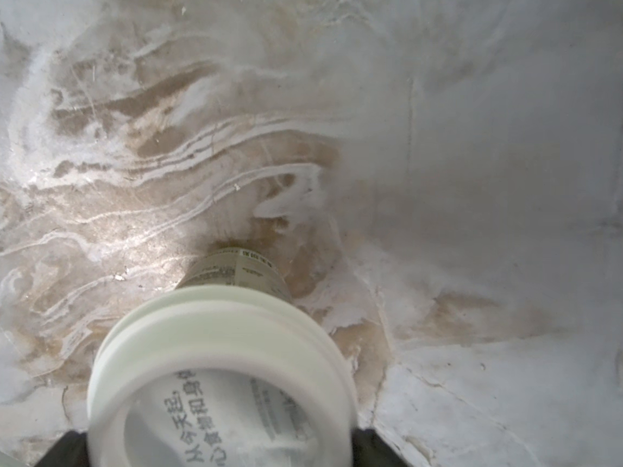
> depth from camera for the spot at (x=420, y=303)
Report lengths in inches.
6.7 in or so.
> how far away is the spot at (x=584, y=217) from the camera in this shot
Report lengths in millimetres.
Somewhere near 168 mm.
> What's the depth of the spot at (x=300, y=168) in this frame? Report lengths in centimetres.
Somewhere near 14.6 cm.
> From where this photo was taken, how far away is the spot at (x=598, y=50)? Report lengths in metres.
0.150 m.
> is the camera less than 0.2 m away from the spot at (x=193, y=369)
yes
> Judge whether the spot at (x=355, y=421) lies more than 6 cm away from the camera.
yes
